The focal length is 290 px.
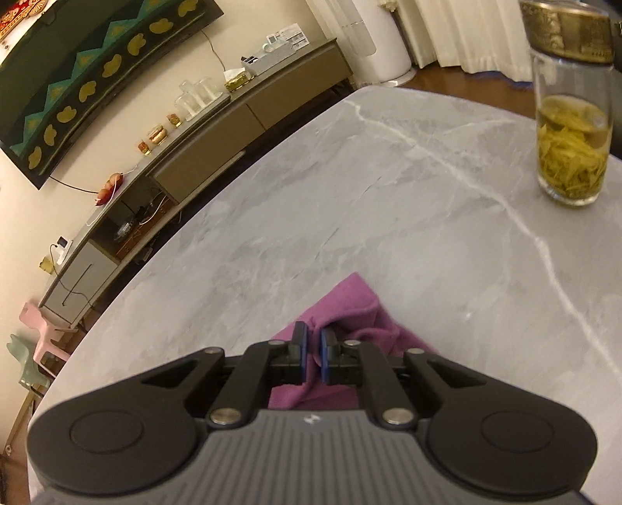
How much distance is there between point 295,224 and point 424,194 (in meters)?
0.136

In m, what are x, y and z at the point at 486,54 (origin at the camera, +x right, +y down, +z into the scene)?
(0.933, -1.114, 1.014)

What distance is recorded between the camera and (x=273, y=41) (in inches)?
52.72

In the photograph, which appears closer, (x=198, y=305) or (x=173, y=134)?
(x=198, y=305)

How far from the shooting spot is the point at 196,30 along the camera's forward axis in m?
1.095

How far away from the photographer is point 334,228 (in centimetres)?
27.4

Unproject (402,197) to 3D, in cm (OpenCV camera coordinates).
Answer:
(8.6, -6.3, 25.6)

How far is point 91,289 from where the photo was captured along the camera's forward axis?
4.428 feet

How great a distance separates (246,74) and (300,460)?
1.767 metres

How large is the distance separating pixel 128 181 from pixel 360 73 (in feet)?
4.669

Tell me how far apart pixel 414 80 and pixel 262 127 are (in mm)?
970

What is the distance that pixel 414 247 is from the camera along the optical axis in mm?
220

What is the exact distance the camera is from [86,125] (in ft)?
3.596

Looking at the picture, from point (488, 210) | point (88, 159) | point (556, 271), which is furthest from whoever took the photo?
point (88, 159)

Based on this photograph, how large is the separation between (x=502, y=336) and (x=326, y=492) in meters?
0.160

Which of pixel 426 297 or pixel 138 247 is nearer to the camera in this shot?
pixel 426 297

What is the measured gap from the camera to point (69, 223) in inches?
54.37

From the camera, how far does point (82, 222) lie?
143.1 centimetres

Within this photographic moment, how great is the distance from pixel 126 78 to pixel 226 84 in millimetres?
580

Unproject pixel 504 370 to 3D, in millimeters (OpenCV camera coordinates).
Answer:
(115, 63, 137)

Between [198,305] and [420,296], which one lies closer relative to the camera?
[420,296]

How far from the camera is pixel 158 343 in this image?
0.306 metres

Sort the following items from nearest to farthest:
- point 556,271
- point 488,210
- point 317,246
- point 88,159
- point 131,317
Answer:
point 556,271, point 488,210, point 317,246, point 131,317, point 88,159
